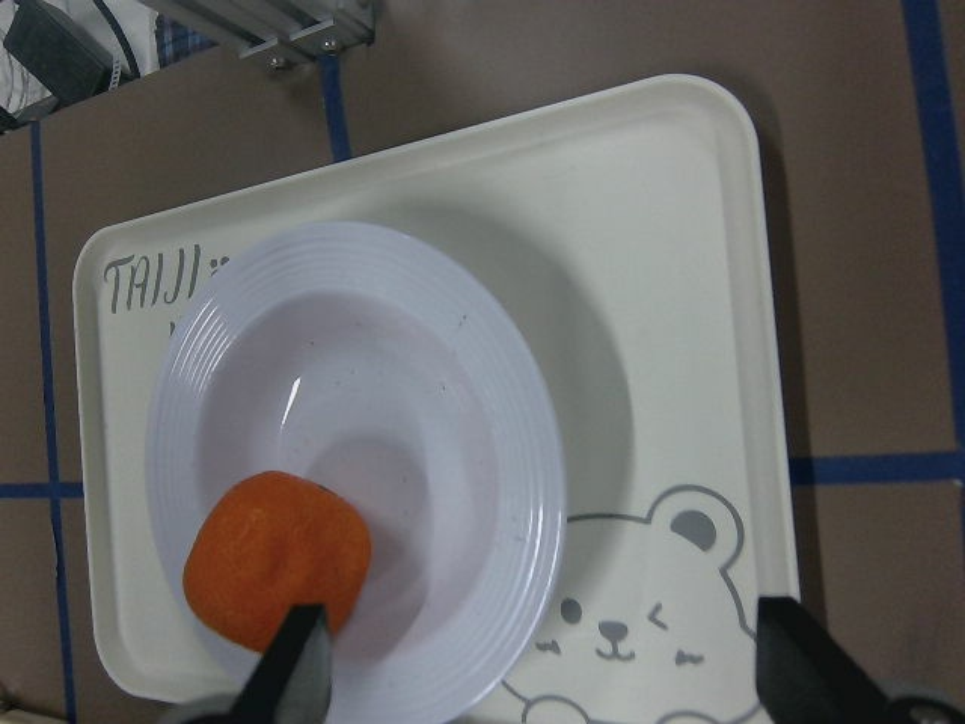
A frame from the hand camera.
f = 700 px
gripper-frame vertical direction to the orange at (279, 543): Down.
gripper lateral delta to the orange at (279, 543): 9 centimetres left.
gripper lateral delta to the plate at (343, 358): 8 centimetres left.
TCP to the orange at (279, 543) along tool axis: 11 centimetres.
